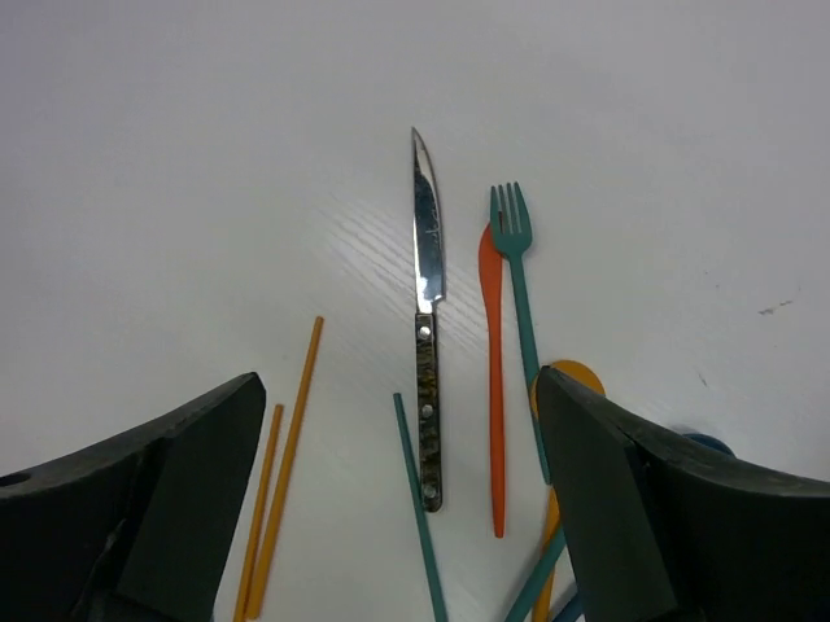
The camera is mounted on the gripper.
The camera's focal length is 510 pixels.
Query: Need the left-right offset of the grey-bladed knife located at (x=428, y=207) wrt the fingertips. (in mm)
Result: 13 right
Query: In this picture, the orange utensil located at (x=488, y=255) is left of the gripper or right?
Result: right
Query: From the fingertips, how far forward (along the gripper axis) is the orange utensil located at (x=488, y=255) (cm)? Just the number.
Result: 14.3
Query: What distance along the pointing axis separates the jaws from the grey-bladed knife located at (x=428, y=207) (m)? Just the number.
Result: 0.172
